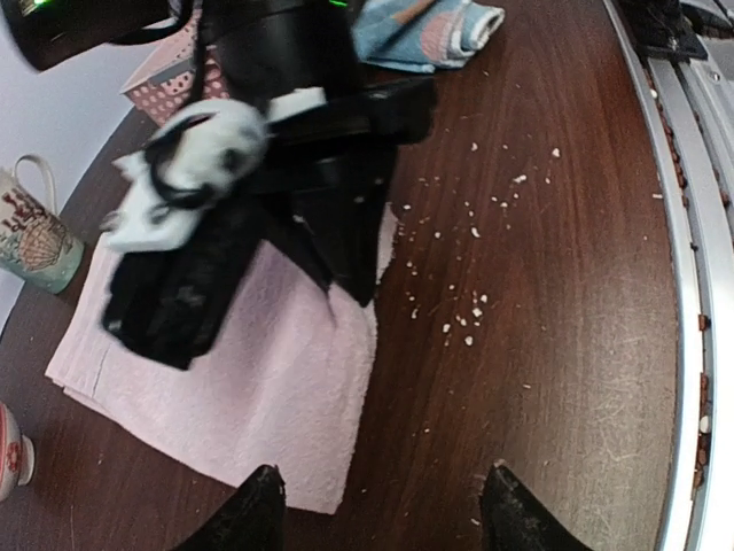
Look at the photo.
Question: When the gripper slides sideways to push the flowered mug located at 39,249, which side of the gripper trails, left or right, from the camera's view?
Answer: Right

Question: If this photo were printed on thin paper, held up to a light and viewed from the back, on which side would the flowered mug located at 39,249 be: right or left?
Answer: Right

